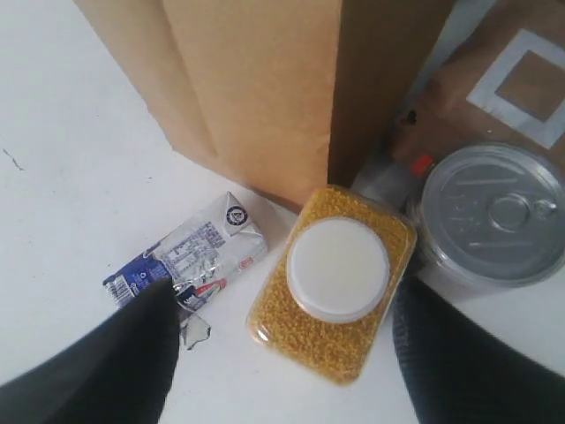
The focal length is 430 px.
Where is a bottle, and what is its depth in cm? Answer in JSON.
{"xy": [333, 283], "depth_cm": 16.8}
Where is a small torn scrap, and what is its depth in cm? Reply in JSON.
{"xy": [195, 328], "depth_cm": 31.9}
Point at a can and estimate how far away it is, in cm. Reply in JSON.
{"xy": [490, 216], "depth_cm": 21.7}
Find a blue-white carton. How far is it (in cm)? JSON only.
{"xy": [190, 256], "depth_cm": 28.6}
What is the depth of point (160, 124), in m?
0.308
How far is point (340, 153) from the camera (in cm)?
23.5
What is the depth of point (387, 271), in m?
0.171
